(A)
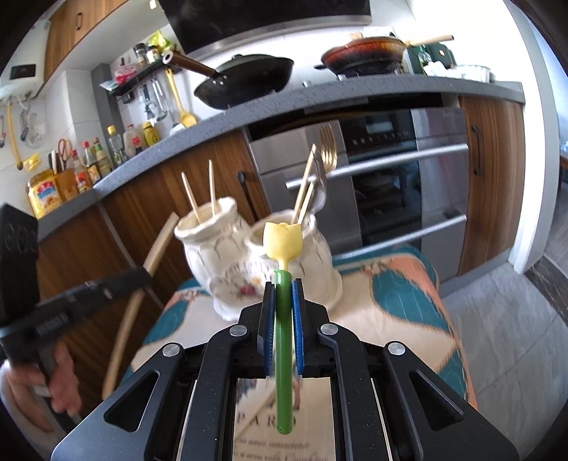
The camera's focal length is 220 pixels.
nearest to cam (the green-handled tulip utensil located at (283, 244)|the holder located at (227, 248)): The green-handled tulip utensil
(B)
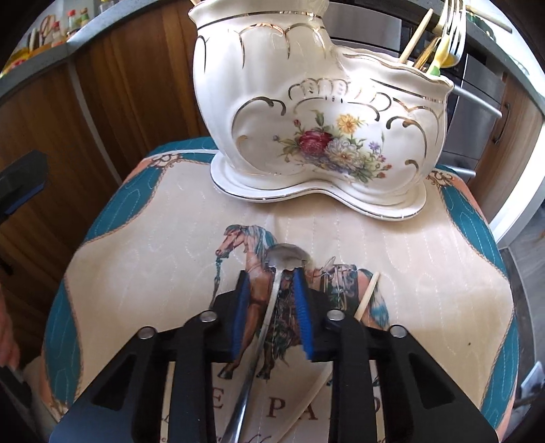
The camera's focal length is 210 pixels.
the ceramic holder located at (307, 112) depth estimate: 0.10 m
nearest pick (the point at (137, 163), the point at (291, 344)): The point at (291, 344)
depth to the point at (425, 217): 0.15 m
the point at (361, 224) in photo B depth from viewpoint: 0.15 m
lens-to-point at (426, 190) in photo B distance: 0.17 m
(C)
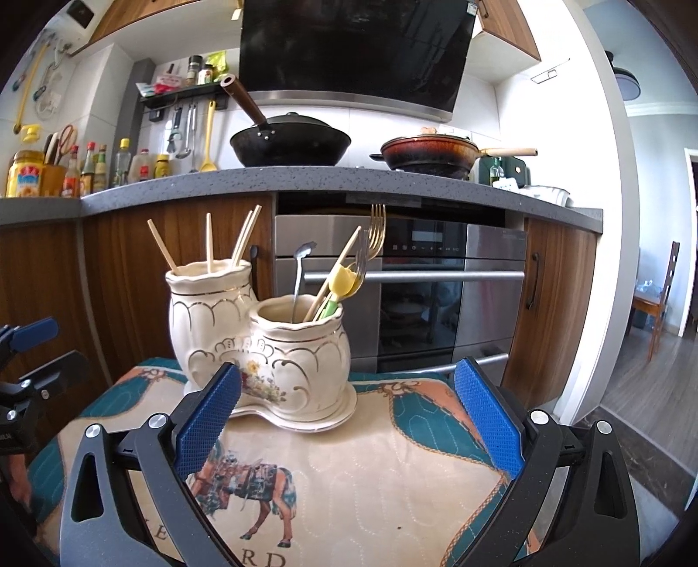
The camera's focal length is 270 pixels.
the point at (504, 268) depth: 0.57 m
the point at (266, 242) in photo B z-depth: 0.15 m
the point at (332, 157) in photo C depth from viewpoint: 0.70 m
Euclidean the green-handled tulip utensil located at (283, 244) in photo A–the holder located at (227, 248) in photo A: 0.12 m
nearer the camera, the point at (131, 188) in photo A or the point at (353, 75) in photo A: The point at (131, 188) in photo A
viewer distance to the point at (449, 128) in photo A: 0.40 m
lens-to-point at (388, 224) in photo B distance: 0.15 m
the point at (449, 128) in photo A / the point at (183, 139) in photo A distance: 0.66 m
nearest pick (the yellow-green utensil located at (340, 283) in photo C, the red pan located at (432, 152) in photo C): The yellow-green utensil
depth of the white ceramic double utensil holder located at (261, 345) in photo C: 0.20 m
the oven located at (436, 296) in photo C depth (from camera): 0.55 m
